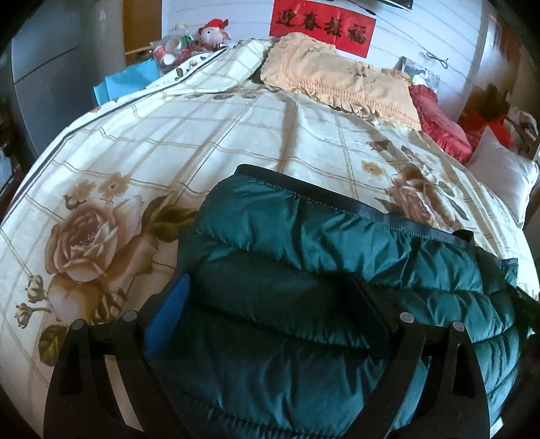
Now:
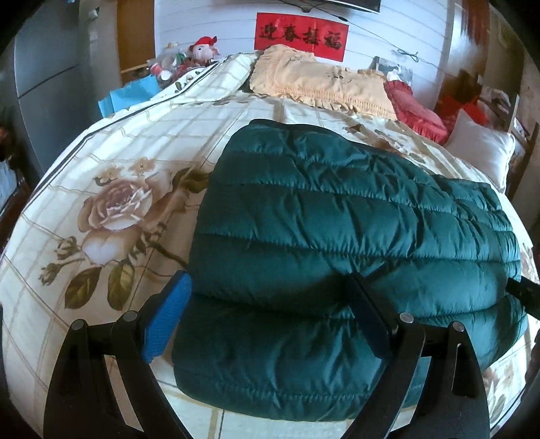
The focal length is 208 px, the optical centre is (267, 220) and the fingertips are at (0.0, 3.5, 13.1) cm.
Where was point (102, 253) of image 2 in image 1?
[66, 309]
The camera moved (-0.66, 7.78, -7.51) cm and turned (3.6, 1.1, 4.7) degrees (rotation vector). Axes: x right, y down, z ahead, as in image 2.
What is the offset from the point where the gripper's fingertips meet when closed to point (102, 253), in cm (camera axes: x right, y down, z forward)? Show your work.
Match in image 1: (66, 309)
Lens distortion: too large to triangulate
Depth ~ 18.7 cm
Right of the camera ~ -19.5 cm
Down from the camera ~ 3.8 cm
From the fingertips = (right, down, depth) - fingertips = (-19.5, 3.8, 18.7) - (0.0, 3.5, 13.1) = (-19.5, 0.3, 5.6) cm
Between the fingers? no
